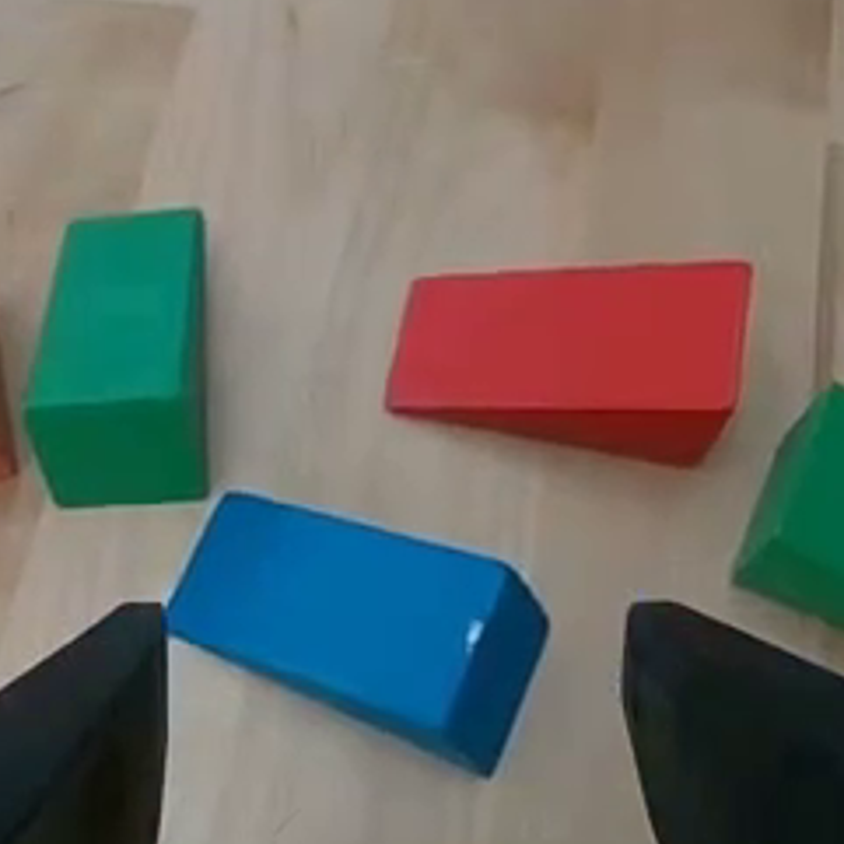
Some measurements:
1. If this photo is mirrored horizontally, which side of the red block at (572, 358) will the blue block at (351, 628) be on, left or right?
right
2. Sorting the green block at (117, 358) and the blue block at (351, 628) by pixel row counted from the top, largest first, which ends up first in the list: the blue block at (351, 628) or the green block at (117, 358)?
the blue block
3. If a horizontal line swept down the image from its top edge, which would it touch first, the red block at (572, 358) or the blue block at (351, 628)?
the red block
4. If a laser pointer's dot moved from the blue block at (351, 628) to the red block at (572, 358) on a screen displaying this picture, would it travel right or left?
right
